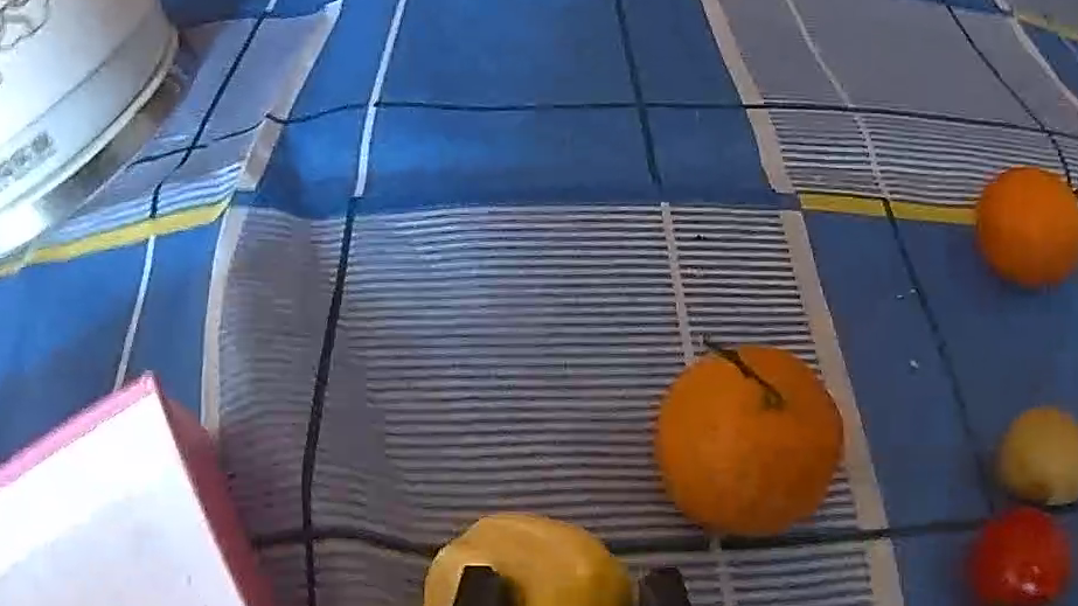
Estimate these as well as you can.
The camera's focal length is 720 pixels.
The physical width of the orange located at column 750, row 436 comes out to 1.6 inches.
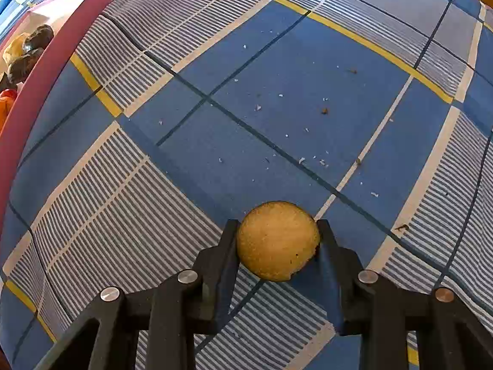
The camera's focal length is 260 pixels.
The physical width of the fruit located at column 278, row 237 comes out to 1.3 inches.
